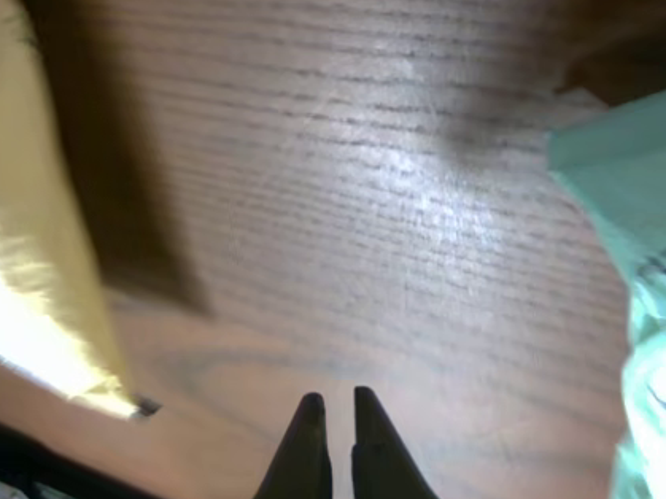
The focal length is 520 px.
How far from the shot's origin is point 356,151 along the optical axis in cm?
11.8

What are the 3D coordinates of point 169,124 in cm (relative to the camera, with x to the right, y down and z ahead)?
(-4.3, -3.2, 13.3)

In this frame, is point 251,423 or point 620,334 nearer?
point 620,334

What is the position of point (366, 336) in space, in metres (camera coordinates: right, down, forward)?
(0.010, 0.026, 0.157)

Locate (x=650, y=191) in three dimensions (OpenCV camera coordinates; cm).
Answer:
(5.7, -1.1, 9.3)

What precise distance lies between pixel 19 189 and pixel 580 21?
11.7 cm

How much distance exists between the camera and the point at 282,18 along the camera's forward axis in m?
0.10

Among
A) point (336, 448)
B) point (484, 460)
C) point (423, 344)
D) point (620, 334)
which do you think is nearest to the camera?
point (620, 334)

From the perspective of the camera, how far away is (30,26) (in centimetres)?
12.8

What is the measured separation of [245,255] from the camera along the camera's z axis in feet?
0.50

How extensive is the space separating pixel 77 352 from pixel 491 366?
11.5cm

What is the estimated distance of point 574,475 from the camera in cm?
16.2

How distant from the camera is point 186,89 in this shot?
124mm

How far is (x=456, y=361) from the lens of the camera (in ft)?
0.49

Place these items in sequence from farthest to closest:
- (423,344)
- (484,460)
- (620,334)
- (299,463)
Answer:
(484,460), (423,344), (620,334), (299,463)

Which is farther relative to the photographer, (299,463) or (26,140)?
(26,140)

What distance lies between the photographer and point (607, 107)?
94 millimetres

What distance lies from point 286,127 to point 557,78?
2.30 inches

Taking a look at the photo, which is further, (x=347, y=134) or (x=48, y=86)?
(x=48, y=86)

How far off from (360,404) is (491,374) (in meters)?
0.08

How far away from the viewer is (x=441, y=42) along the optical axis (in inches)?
3.80

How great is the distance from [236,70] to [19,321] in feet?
0.27

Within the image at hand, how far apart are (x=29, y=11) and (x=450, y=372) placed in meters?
0.15
